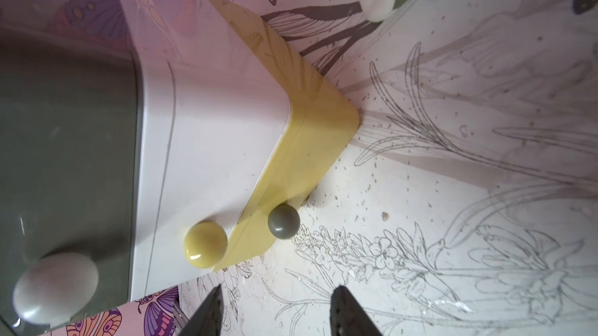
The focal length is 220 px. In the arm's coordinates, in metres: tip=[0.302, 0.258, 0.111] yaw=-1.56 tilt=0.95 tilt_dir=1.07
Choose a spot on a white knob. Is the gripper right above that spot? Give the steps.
White knob: at (56, 290)
Spot straight below the gripper: (390, 244)
Error right in the image ≈ -0.063 m
Error up in the image ≈ 0.003 m
Image right, in the arm's axes = (cos(yaw), sin(yaw)) = (cos(-1.56), sin(-1.56)) = (0.011, -1.000)
Image up, in the arm's axes = (-sin(yaw), cos(yaw)) = (1.000, 0.011)
Move = error right · image right + error up · image up = -0.063 · (0.011, -1.000) + 0.003 · (1.000, 0.011) = (0.002, 0.063) m
New position = tip + move = (0.302, 0.258) + (0.002, 0.063) = (0.304, 0.321) m
Length of the move = √(0.002² + 0.063²) = 0.063 m
Lined up (within 0.02 m)? 0.063 ≥ 0.02, so no
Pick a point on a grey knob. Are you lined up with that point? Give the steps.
Grey knob: at (283, 224)
Spot straight below the gripper: (390, 244)
Error right in the image ≈ -0.067 m
Error up in the image ≈ 0.008 m
Image right, in the arm's axes = (cos(yaw), sin(yaw)) = (cos(-1.56), sin(-1.56)) = (0.011, -1.000)
Image up, in the arm's axes = (-sin(yaw), cos(yaw)) = (1.000, 0.011)
Move = error right · image right + error up · image up = -0.067 · (0.011, -1.000) + 0.008 · (1.000, 0.011) = (0.007, 0.067) m
New position = tip + move = (0.302, 0.258) + (0.007, 0.067) = (0.309, 0.325) m
Length of the move = √(0.007² + 0.067²) = 0.067 m
Lined up (within 0.02 m)? 0.067 ≥ 0.02, so no
